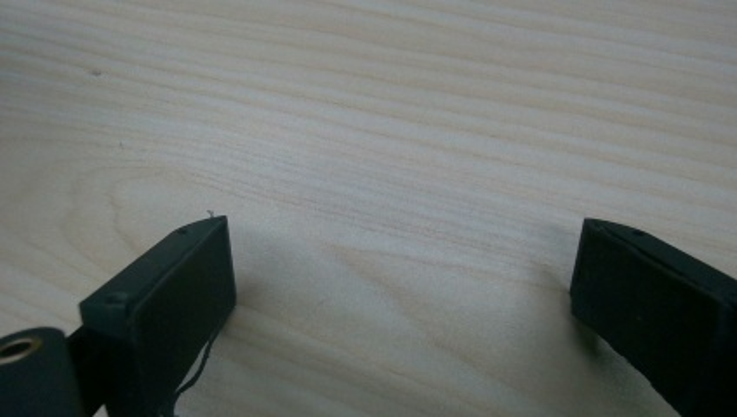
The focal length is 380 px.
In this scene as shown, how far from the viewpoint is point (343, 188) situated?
0.116 m

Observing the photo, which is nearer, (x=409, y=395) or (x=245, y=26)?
(x=409, y=395)

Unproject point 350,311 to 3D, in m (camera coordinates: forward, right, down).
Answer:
(0.099, -0.005, 0.027)

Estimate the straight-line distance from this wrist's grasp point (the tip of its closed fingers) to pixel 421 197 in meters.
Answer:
0.013

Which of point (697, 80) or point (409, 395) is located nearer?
point (409, 395)

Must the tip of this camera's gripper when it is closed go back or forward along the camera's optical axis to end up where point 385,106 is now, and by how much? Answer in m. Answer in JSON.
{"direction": "forward", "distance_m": 0.019}

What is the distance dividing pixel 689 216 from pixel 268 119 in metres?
0.135

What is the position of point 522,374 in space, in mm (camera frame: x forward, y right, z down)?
(92, 38, 41)

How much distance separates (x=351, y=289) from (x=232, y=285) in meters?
0.031

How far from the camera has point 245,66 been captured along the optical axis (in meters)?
0.140

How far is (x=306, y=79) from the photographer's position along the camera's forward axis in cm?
13.7

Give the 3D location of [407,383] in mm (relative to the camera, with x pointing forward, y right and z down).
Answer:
(91, 10, 42)

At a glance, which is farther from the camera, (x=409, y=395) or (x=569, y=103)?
(x=569, y=103)

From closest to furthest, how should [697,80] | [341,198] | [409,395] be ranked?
1. [409,395]
2. [341,198]
3. [697,80]

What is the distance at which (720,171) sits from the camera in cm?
11.9

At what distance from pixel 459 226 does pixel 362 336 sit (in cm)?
4.1

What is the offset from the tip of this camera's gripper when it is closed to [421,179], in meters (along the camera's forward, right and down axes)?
(0.005, 0.008, -0.015)

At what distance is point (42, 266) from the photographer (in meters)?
0.105

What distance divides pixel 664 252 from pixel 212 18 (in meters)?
0.169

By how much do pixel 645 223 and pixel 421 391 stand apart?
0.270ft

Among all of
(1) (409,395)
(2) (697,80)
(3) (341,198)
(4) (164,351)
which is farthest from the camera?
(2) (697,80)

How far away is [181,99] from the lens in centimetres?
13.3

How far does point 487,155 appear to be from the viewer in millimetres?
122

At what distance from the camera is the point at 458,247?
0.351ft

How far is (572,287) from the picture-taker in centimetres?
9.7

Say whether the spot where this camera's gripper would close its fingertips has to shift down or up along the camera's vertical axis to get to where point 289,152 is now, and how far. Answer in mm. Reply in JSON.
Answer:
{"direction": "up", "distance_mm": 25}

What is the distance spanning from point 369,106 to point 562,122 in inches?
2.60
